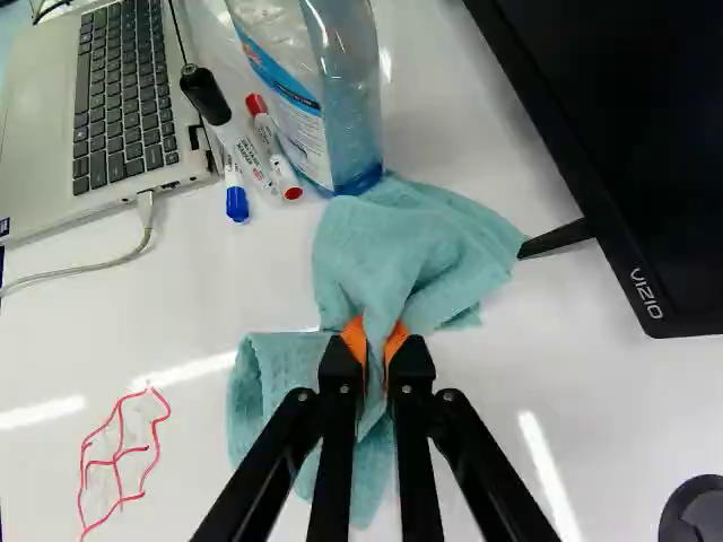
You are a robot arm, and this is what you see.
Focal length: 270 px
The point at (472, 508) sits 3.9 in from the camera.
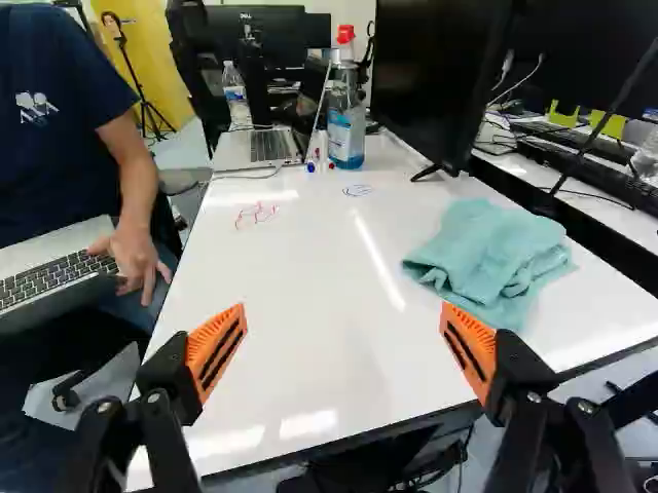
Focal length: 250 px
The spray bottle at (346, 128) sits 21.4 in from the camera.
